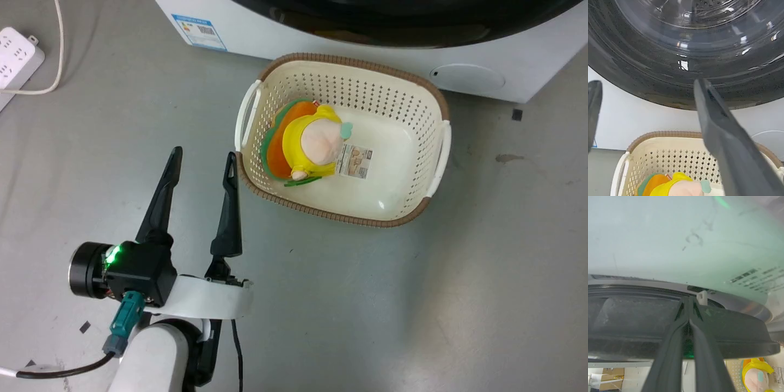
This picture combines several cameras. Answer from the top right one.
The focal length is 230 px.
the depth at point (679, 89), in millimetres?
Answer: It's 406 millimetres away.
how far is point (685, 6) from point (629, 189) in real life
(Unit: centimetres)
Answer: About 35.9 centimetres.
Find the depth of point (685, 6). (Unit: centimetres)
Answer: It's about 38.6 centimetres away.
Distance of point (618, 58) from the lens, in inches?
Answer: Approximately 14.5 inches.
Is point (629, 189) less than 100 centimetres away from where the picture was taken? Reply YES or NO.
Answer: YES.
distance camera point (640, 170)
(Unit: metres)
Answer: Depth: 0.512 metres.
